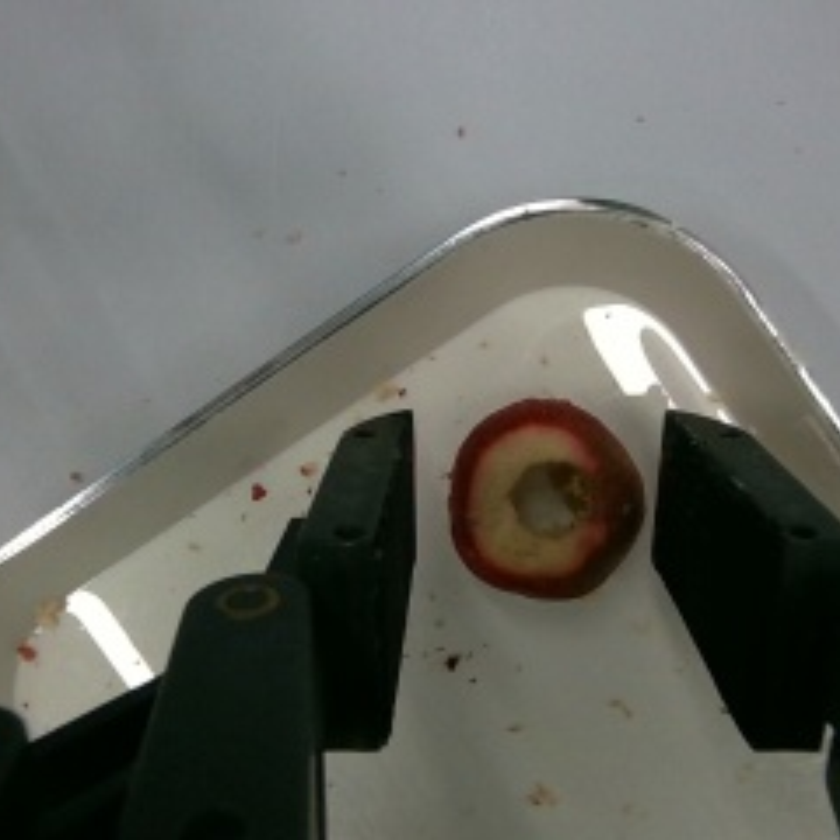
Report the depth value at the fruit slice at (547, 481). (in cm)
10.8 cm
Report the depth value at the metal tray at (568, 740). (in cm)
12.1 cm
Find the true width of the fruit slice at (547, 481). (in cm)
2.7 cm
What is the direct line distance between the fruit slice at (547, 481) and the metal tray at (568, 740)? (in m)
0.045 m
